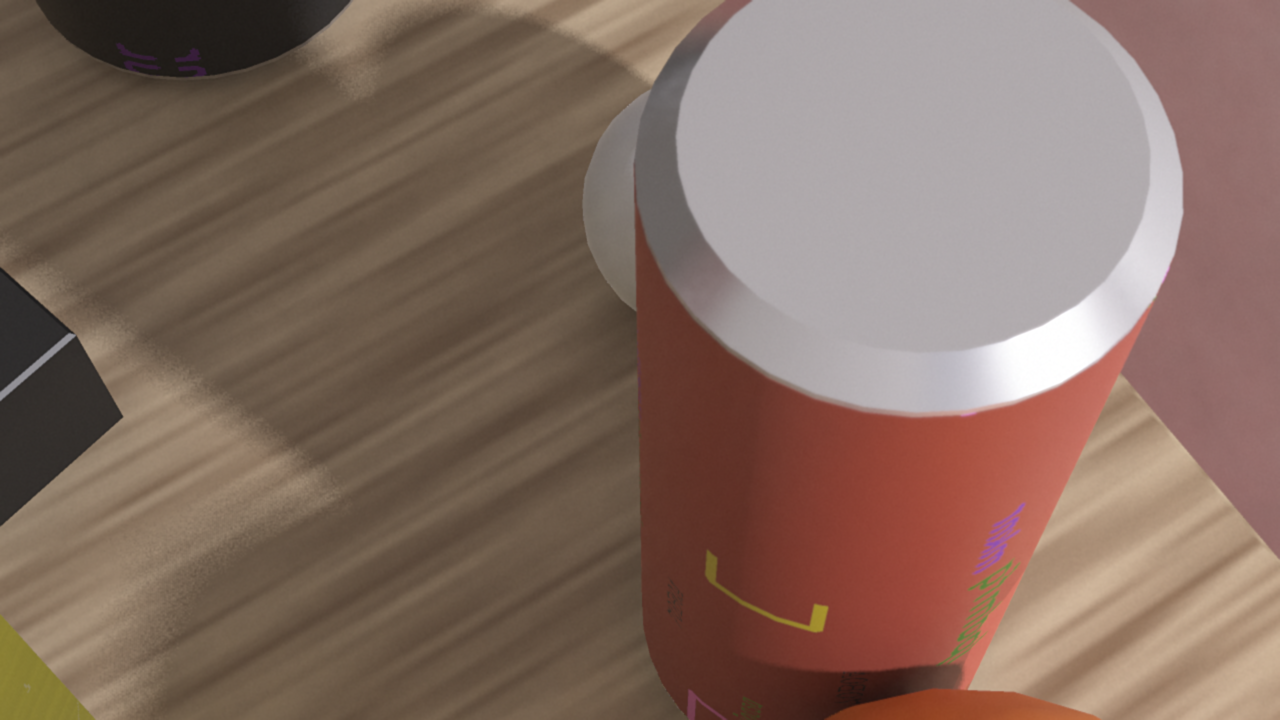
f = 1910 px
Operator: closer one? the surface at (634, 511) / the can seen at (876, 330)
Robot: can seen at (876, 330)
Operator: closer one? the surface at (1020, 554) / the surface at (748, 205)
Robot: surface at (748, 205)
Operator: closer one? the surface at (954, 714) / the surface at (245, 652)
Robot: surface at (954, 714)
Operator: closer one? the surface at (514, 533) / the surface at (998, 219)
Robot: surface at (998, 219)
